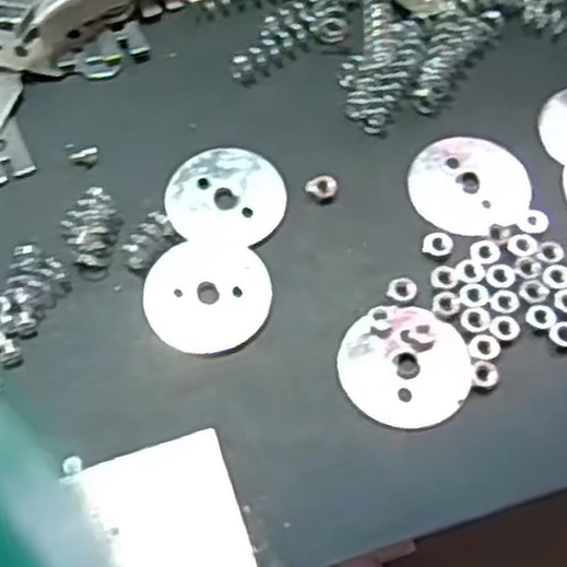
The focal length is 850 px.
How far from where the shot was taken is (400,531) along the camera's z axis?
11.86 inches

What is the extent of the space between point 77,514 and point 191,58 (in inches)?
8.01

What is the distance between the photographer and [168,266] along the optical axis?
1.094 feet

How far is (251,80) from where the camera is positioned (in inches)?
14.82

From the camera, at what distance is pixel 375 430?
0.310 metres

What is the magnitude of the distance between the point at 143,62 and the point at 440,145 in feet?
0.449

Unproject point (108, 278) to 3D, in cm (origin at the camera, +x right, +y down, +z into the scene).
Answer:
(-7.0, -0.2, 33.4)

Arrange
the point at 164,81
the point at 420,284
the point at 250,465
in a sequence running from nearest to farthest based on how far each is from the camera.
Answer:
the point at 250,465, the point at 420,284, the point at 164,81

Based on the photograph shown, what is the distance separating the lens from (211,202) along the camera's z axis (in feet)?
1.132

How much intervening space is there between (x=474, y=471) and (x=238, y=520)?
84 millimetres

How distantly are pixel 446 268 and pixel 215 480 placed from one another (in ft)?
0.391

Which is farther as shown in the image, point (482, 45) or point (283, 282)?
point (482, 45)

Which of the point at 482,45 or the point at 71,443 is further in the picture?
the point at 482,45

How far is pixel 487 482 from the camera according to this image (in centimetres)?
30.7

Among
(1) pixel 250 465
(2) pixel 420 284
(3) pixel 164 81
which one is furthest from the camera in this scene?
(3) pixel 164 81

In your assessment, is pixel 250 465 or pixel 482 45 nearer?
pixel 250 465

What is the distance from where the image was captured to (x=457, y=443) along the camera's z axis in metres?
0.310

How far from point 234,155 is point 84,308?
0.292ft

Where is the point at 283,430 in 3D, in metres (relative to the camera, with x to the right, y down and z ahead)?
(-0.001, 0.053, 0.309)

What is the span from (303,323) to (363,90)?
11.2 centimetres

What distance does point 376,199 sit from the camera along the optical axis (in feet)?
1.149

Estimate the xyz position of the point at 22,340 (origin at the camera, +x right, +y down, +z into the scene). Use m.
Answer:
(-0.100, 0.022, 0.319)

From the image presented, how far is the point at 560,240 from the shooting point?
34.0 cm
